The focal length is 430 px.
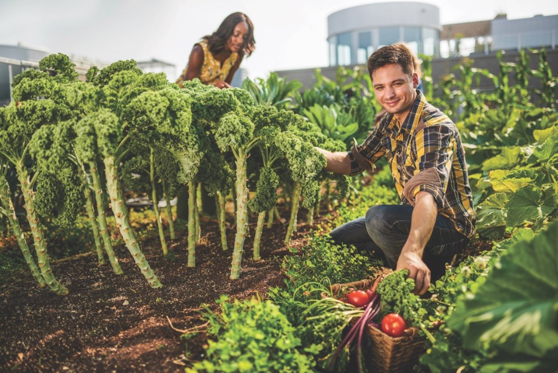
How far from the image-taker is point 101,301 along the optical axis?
217 cm

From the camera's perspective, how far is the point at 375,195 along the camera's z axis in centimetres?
465

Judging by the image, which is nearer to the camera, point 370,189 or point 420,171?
point 420,171

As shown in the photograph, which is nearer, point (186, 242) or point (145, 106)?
point (145, 106)

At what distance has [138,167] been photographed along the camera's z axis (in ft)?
8.87

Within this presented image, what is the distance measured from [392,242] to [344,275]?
0.34 metres

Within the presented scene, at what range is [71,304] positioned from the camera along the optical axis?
2.13 metres

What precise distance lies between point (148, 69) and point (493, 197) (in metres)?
7.77

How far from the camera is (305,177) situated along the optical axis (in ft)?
7.25

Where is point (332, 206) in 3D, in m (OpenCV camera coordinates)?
(0.52, 0.19, 4.24)

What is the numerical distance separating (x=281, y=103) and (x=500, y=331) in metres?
2.78

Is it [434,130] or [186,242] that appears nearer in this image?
[434,130]

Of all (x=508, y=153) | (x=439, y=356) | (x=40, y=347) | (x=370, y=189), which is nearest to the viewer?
(x=439, y=356)

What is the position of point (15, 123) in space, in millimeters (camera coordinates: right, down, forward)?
(-1188, -286, 1952)

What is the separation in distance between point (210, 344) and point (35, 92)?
57.1 inches

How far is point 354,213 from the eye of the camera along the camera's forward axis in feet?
11.4

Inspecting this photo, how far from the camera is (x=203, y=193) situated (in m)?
4.16

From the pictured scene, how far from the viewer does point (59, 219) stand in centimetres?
216

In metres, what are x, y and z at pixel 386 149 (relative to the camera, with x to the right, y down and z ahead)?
(0.71, -0.24, 2.85)

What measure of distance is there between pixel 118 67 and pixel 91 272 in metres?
1.21

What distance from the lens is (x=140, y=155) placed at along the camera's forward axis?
8.30 feet

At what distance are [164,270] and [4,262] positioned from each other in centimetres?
109

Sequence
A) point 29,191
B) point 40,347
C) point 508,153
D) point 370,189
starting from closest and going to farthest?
point 40,347 → point 29,191 → point 508,153 → point 370,189
